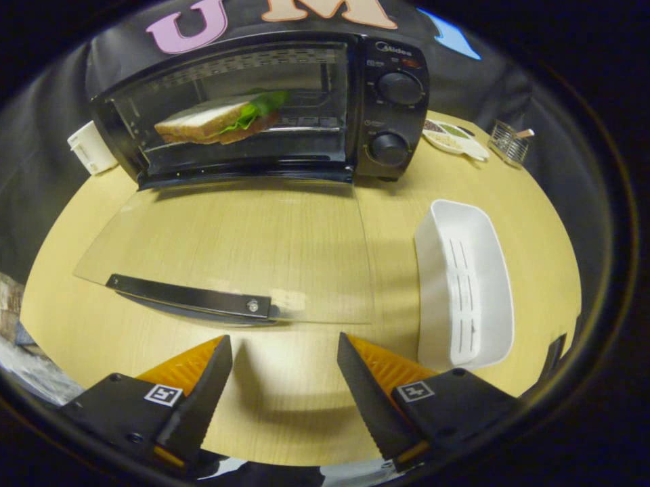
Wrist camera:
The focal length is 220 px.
Prompt: please estimate depth for the spot at [195, 147]
In centimetres, please. Answer in JSON.
Response: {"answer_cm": 22.3}

Prompt: How far away from the viewer does the toaster oven near [263, 108] sit? In centimetres, please. Answer in JSON.
Response: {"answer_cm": 16.4}

Prompt: Which sits closer to the camera, the counter near [284, 399] or the spot at [145, 155], in this frame? Answer in JSON.
Response: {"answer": "counter near [284, 399]"}

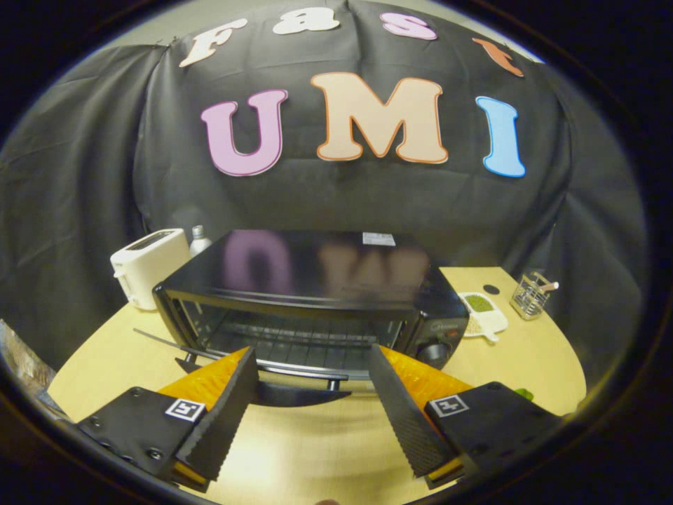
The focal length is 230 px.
Prompt: please estimate depth for the black toaster oven near [312, 295]
In centimetres, please. Answer in JSON.
Response: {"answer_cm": 21.1}

Prompt: How far away from the viewer does the white dish near [481, 312] sit? In centimetres, please. Answer in JSON.
Response: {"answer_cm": 43.7}

Prompt: Which sits closer to the camera, the spot at [392, 395] or the white toaster near [147, 266], in this frame? Answer in JSON.
Response: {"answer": "spot at [392, 395]"}

